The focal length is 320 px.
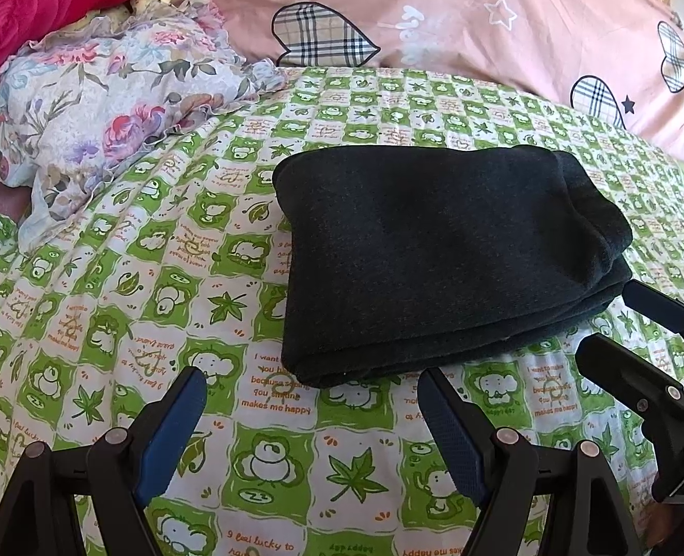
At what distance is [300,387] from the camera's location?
15.1cm

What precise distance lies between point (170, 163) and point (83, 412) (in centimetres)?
24.1

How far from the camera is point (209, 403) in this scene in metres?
0.14

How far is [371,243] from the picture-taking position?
0.481 feet

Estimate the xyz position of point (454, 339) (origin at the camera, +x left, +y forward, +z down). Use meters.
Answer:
(-0.049, 0.131, 0.026)

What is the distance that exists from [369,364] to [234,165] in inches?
9.62

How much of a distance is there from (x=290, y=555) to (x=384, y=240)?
147mm

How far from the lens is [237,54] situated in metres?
0.45

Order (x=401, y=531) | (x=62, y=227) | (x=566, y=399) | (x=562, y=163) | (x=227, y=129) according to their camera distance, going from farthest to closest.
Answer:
(x=227, y=129), (x=62, y=227), (x=562, y=163), (x=566, y=399), (x=401, y=531)

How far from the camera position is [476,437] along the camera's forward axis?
72 millimetres

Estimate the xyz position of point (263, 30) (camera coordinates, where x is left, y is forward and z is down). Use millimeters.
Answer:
(122, 418, -432)

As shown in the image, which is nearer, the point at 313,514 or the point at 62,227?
the point at 313,514

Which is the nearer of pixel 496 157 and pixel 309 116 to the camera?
pixel 496 157

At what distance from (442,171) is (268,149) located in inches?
7.62

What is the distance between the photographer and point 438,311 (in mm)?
128

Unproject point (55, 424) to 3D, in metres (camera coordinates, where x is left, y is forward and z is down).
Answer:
(0.163, 0.112, 0.085)

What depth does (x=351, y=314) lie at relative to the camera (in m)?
0.12

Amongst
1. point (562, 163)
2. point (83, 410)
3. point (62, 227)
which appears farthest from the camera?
point (62, 227)

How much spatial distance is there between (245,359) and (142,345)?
0.213ft

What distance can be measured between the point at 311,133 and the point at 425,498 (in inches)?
13.33

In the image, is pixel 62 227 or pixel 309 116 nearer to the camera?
pixel 62 227

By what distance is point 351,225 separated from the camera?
152 millimetres

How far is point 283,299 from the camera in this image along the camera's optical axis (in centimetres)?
18.9
